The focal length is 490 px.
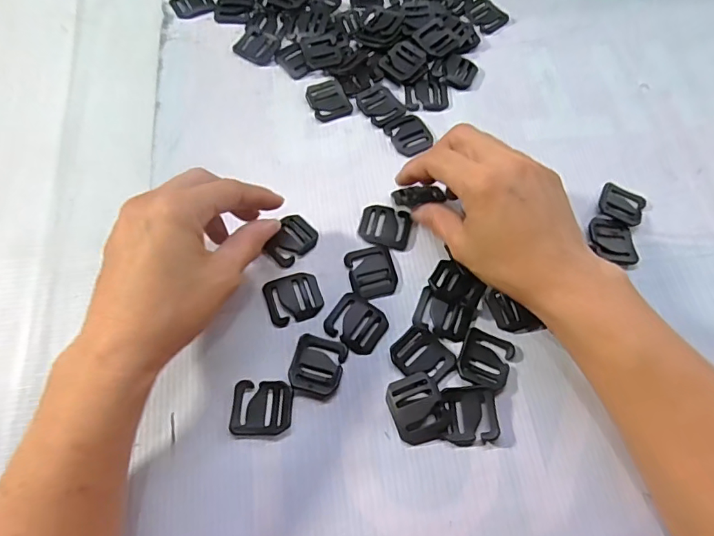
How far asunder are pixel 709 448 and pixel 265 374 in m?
0.229

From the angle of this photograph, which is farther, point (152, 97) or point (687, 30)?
point (687, 30)

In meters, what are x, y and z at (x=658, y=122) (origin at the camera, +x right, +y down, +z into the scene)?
(0.243, -0.117, 0.395)

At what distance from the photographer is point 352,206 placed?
35.0 centimetres

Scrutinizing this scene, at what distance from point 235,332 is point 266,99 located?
19.5cm

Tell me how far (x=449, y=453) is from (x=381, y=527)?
0.178 ft

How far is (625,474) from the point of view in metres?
0.276

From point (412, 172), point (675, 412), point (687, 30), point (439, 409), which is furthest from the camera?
point (687, 30)

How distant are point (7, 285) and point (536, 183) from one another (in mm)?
334

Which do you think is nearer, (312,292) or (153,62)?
(312,292)

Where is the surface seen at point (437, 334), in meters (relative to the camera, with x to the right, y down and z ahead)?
(0.050, 0.041, 0.307)

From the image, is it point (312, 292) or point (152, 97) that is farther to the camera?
point (152, 97)

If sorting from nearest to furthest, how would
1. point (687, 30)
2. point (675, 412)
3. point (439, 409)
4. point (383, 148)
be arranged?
point (675, 412)
point (439, 409)
point (383, 148)
point (687, 30)

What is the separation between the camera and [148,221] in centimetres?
24.2

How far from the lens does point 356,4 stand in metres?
0.440

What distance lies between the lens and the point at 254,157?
367 millimetres

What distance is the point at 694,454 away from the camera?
0.757ft

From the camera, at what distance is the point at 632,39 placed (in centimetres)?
43.4

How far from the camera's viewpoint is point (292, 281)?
0.320 metres

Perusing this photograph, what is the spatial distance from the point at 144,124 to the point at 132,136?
1.4 centimetres

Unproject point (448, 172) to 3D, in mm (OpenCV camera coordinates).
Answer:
(53, -55, 284)

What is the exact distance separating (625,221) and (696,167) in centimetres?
9.2

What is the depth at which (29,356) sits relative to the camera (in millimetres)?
298
